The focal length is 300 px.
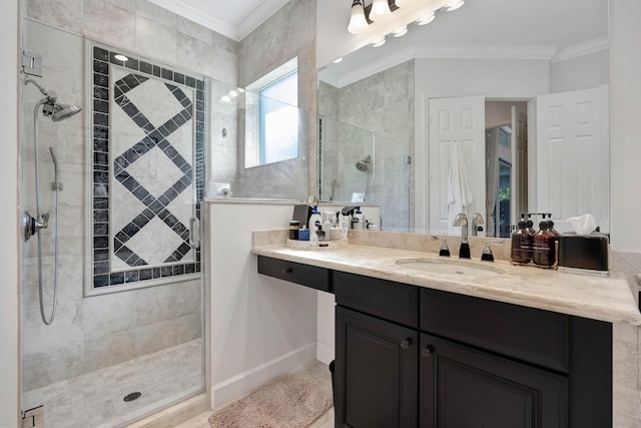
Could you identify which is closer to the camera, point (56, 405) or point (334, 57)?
point (56, 405)

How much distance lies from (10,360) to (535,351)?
169 cm

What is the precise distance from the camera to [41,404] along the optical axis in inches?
56.7

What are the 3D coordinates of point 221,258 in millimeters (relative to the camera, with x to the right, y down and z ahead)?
(-554, 248, 1662)

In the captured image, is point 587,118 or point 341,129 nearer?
point 587,118

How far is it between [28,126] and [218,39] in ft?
5.86

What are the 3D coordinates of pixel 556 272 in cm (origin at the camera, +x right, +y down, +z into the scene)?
(83, 20, 104)

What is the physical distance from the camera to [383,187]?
1838 millimetres

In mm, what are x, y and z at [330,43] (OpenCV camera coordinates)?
(66, -1181, 2051)

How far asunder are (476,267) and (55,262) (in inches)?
87.2

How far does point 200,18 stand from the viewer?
2506 millimetres

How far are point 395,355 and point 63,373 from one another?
6.16 ft

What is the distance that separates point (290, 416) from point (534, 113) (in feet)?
6.01

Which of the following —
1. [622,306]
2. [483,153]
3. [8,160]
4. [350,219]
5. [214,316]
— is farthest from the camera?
[350,219]

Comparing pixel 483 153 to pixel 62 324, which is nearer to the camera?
pixel 483 153

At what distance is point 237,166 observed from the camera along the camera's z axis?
75.9 inches

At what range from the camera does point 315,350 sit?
2.15 m

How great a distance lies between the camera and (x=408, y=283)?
39.7 inches

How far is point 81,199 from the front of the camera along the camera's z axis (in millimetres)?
1746

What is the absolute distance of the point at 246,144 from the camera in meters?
2.05

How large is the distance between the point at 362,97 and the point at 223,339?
1685 mm

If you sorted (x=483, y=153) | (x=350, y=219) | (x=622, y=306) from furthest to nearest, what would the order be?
(x=350, y=219)
(x=483, y=153)
(x=622, y=306)

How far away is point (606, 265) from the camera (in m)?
0.95
